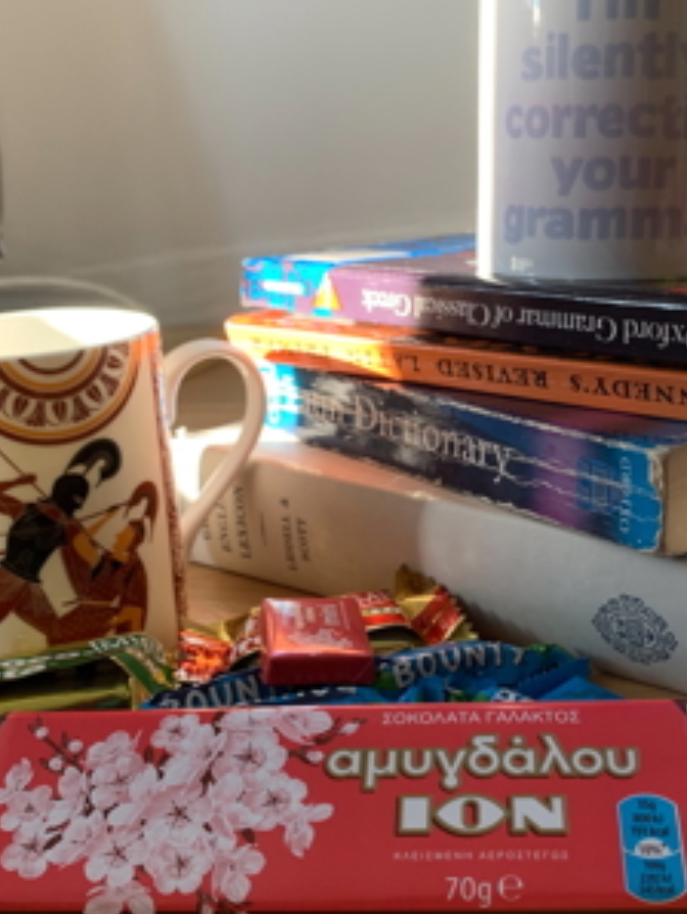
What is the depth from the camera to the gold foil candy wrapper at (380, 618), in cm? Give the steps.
Edges: (180, 652), (460, 602)
True span across the line of sight ≈ 10.3 cm
Apparent span = √((460 − 180)² + (652 − 602)²) = 284 px
Focal length ≈ 1220 px
Distance = focal length × true span ÷ apparent span = 1220 × 10.3 ÷ 284 = 44.2 cm
